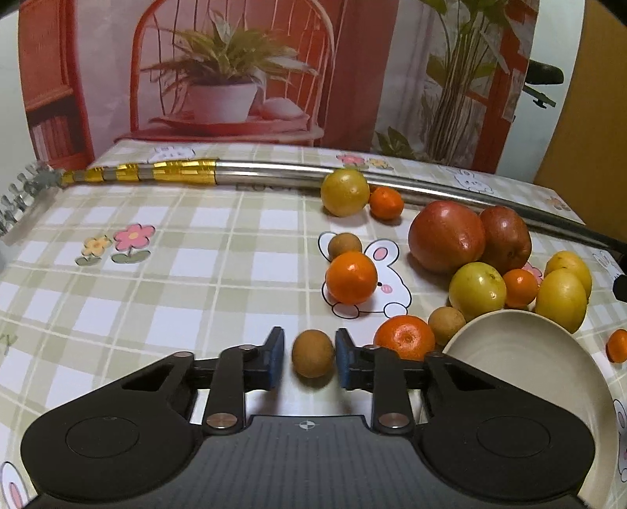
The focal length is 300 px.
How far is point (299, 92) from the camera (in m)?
0.523
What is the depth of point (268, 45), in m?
0.440
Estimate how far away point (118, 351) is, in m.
0.159
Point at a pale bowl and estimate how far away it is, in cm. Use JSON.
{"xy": [509, 352], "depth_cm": 17.5}
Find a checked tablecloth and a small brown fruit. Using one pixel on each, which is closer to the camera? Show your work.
Checked tablecloth: at (176, 274), depth ~ 21.4 cm
Small brown fruit: at (312, 353), depth ~ 15.3 cm
Depths: 15.3 < 21.4
Closer to the camera: small brown fruit
